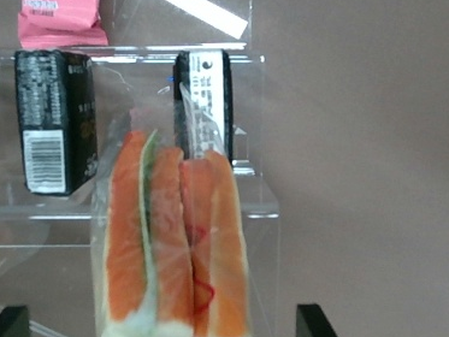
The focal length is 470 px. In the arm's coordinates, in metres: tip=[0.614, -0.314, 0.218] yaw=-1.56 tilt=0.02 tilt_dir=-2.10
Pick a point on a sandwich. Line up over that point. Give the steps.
Sandwich: pixel (167, 283)
Where the gripper would land: (167, 310)
Offset right in the image ≈ 0.002 m
Offset up in the image ≈ 0.017 m
Image right, in the arm's axes = (cos(yaw), sin(yaw)) = (cos(-1.56), sin(-1.56)) = (0.011, -1.000)
Image up, in the arm's axes = (-sin(yaw), cos(yaw)) = (1.000, 0.011)
Move = offset right × image right + offset up × image up = 0.002 × (0.011, -1.000) + 0.017 × (1.000, 0.011) = (0.017, -0.002) m
Goal = tip + move = (0.614, -0.314) + (0.017, -0.002) = (0.631, -0.316) m
Distance to move = √(0.017² + (-0.002)²) = 0.017 m
Already lined up (within 0.02 m)? 0.017 < 0.02, so yes
